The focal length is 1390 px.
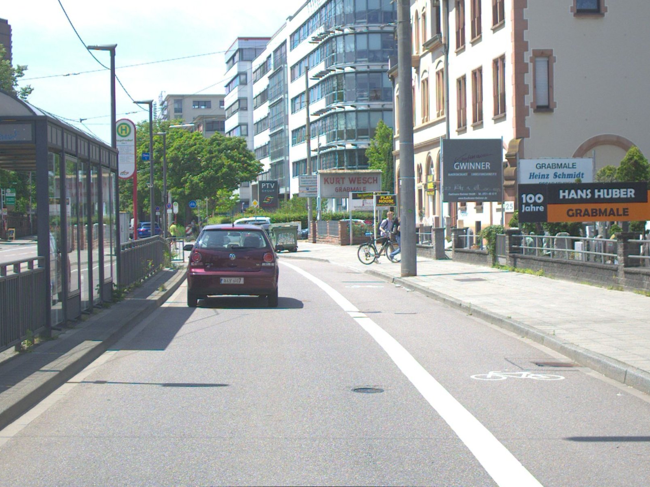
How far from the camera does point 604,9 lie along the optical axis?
5087cm

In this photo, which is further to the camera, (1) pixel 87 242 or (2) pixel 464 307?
(2) pixel 464 307

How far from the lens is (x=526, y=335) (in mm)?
19101

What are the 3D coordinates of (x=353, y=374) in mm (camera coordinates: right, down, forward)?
(291, 1328, 14217)

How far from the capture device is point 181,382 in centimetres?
1343

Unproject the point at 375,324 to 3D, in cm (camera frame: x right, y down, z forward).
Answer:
(75, 120, 2093)

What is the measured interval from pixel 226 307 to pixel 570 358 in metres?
10.0

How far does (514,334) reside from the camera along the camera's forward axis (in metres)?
19.3

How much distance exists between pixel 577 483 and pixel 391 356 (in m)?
7.69

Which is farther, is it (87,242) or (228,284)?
(228,284)

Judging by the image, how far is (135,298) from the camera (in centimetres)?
2458

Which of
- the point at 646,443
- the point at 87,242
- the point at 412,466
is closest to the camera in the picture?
the point at 412,466

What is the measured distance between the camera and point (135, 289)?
76.6 feet

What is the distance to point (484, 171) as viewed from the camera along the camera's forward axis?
160ft

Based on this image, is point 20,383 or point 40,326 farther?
point 40,326

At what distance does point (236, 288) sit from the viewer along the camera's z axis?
23.5 meters

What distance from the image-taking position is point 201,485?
8.19 meters

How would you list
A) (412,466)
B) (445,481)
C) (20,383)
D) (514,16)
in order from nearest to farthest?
(445,481), (412,466), (20,383), (514,16)

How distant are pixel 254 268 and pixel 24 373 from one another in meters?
10.6

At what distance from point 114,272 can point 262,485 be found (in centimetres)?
1395

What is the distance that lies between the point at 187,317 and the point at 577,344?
7.74 m

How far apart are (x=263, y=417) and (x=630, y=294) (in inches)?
588

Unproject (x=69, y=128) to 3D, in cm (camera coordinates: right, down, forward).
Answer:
(-314, -141, 1708)
